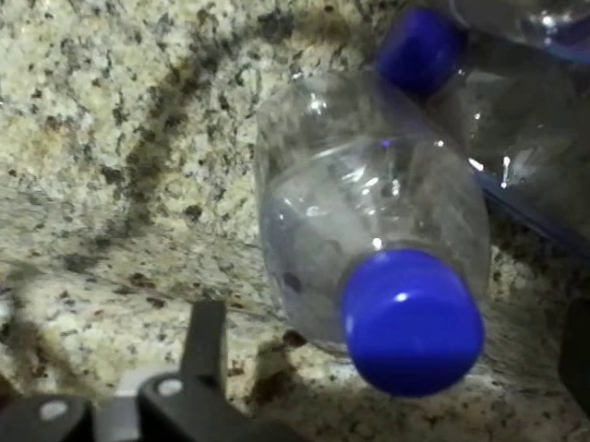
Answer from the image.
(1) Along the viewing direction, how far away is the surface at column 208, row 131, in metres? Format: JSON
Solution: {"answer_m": 0.307}
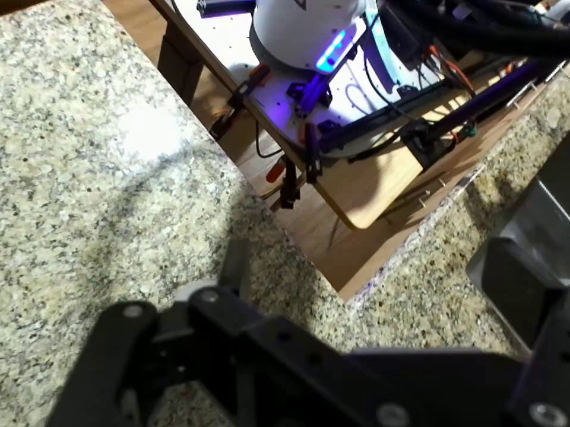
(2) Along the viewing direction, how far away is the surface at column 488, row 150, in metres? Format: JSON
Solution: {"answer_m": 0.699}
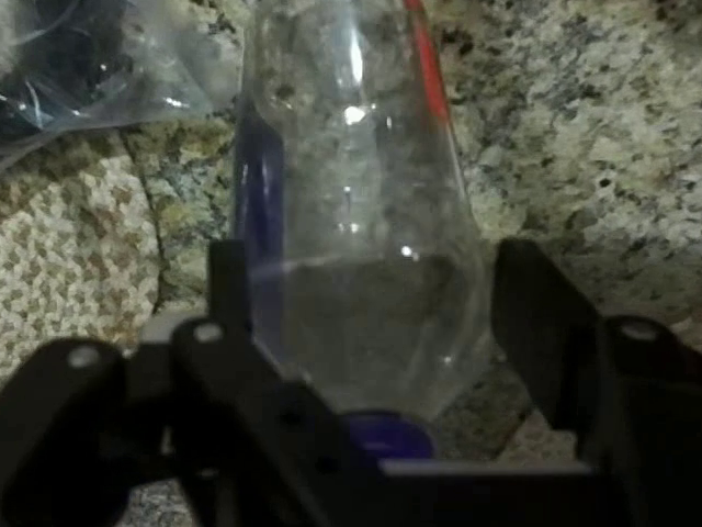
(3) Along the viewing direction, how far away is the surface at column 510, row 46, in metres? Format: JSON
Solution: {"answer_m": 0.297}
